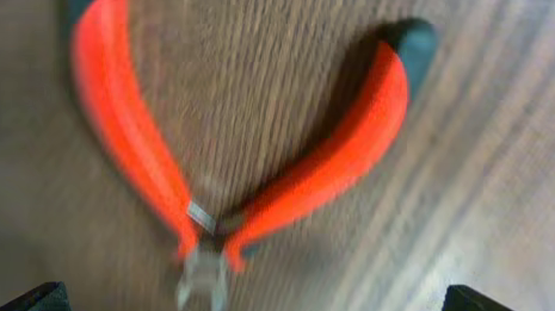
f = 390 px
**Does the point at 528,288 fall at a range of less than 9.7 centimeters from the camera?
A. Yes B. No**
B

**What is the distance between the camera and the point at 106,241?
A. 24 centimeters B. 12 centimeters C. 3 centimeters D. 6 centimeters**
B

**Estimate, in the real 3D scene, the distance from the point at 550,231 to the point at 335,124.
A. 76 centimeters B. 8 centimeters C. 36 centimeters D. 17 centimeters**
B

**How far off is the point at 426,109 from whoever took this picture?
A. 69 centimeters B. 20 centimeters C. 37 centimeters D. 11 centimeters**
D

**What's the depth to the point at 358,250?
A. 9 centimeters B. 19 centimeters C. 13 centimeters**
C

**Find the distance between the point at 550,231 and the camera.
A. 7 centimeters B. 13 centimeters C. 4 centimeters D. 2 centimeters**
B

**From where this photo was taken, how far away is the point at 155,153?
A. 10 centimeters B. 18 centimeters**
A

**How far away does the point at 335,124 sit from the point where this was shot?
A. 11 centimeters B. 6 centimeters**
A

